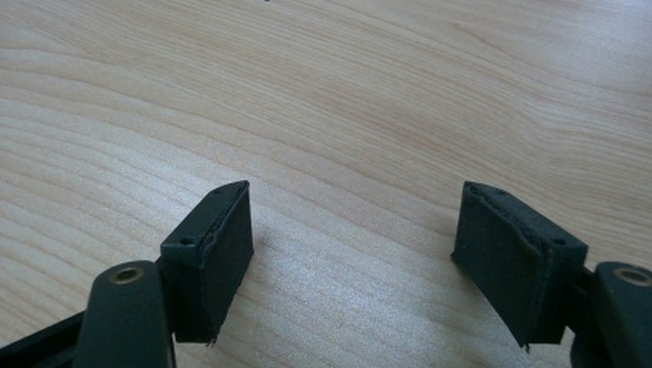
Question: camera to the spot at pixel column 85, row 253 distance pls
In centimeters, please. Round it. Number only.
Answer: 11

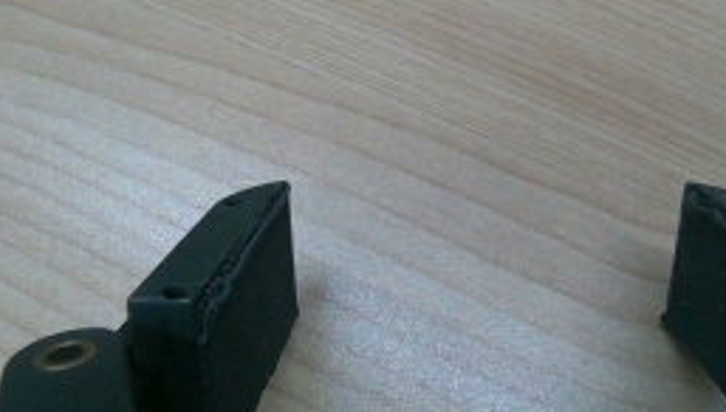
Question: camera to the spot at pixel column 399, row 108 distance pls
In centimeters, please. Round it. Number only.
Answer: 13

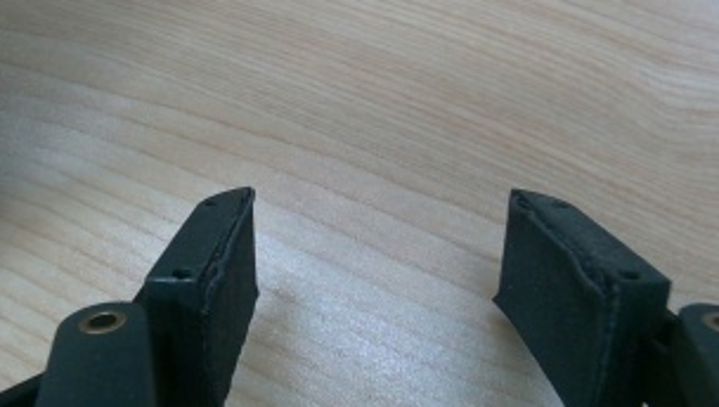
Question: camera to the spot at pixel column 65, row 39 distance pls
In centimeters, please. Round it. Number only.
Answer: 16

